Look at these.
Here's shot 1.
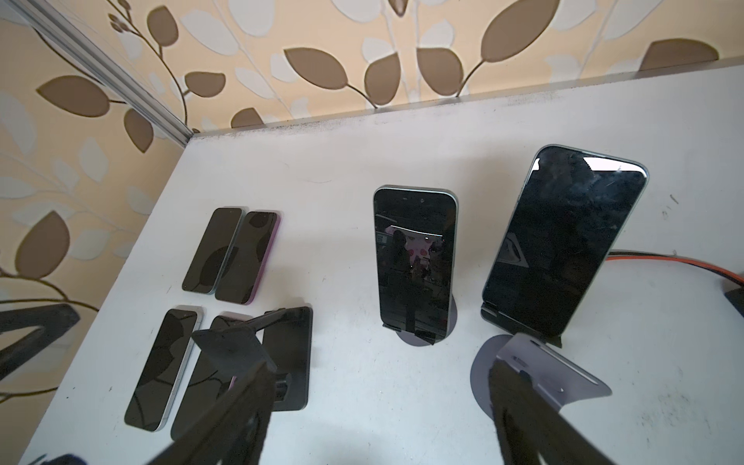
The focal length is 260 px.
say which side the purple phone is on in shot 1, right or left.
left
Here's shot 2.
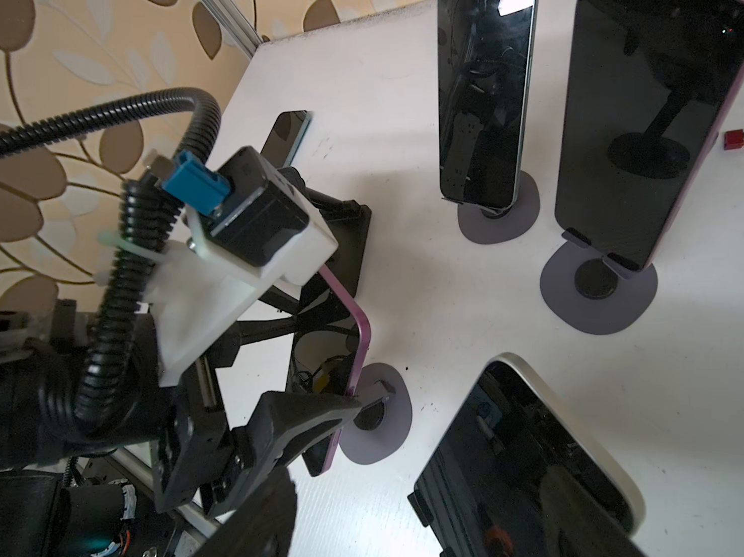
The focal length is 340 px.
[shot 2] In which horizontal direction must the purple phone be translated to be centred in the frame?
left
